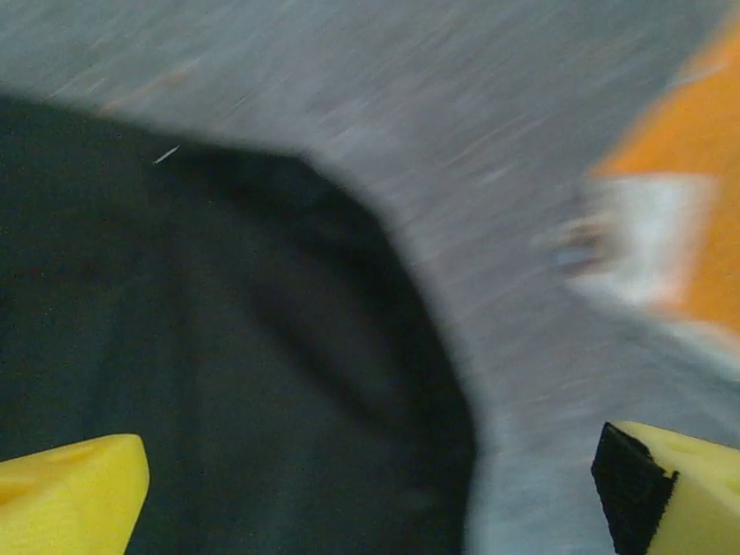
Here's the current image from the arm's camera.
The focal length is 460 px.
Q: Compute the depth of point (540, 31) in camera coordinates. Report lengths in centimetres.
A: Its depth is about 43.3 centimetres.
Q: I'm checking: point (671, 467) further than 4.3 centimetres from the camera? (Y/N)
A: Y
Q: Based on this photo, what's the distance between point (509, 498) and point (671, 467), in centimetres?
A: That's roughly 31.9 centimetres.
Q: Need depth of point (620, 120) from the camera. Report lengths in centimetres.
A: 44.1 centimetres from the camera.
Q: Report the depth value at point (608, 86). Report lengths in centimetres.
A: It's 44.5 centimetres away.
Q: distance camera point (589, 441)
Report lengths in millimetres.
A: Depth: 376 millimetres.
